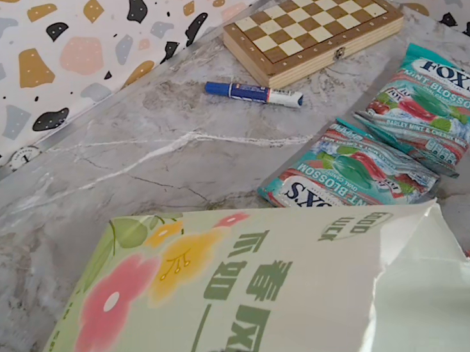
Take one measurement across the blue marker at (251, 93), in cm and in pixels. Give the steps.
Real span ~ 12.9 cm
Edge pixels: (205, 87), (302, 100)
Span in the image = sqrt((302 - 205)**2 + (100 - 87)**2) = 98 px
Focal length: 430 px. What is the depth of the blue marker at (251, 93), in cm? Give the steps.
Distance from the camera = focal length * real span / span in the image = 430 * 12.9 / 98 = 56.6 cm
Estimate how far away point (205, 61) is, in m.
0.620
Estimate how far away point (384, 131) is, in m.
0.503
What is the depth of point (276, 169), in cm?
50.5
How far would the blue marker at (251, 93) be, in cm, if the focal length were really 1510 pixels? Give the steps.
Distance from the camera = focal length * real span / span in the image = 1510 * 12.9 / 98 = 198.8 cm
